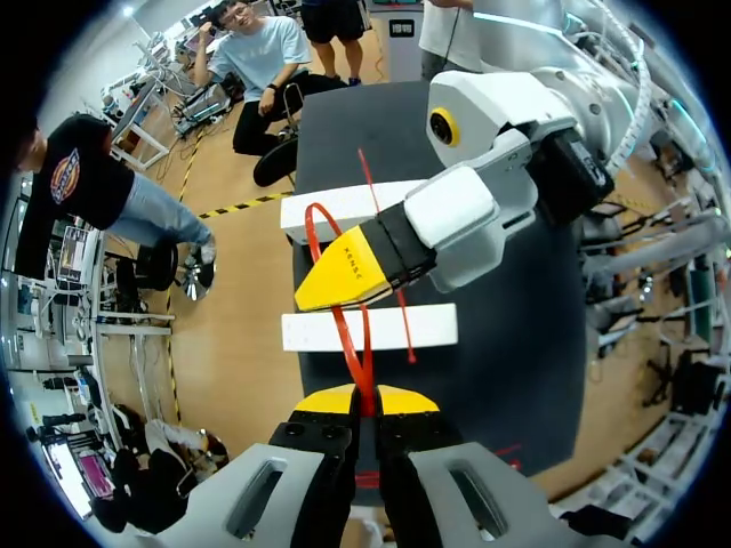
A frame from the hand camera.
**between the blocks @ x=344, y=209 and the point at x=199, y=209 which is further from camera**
The point at x=199, y=209, I'd say.

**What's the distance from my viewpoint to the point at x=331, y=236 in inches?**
It's 18.7 in away.

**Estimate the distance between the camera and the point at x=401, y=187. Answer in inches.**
Its depth is about 15.4 in.

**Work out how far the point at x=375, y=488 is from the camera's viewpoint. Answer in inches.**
Somewhere near 16.1 in.

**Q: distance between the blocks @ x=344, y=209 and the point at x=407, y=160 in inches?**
That's roughly 9.6 in.

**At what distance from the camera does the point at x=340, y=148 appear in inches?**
It's roughly 21.2 in from the lens.

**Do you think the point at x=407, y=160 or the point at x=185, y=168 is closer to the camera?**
The point at x=407, y=160 is in front.

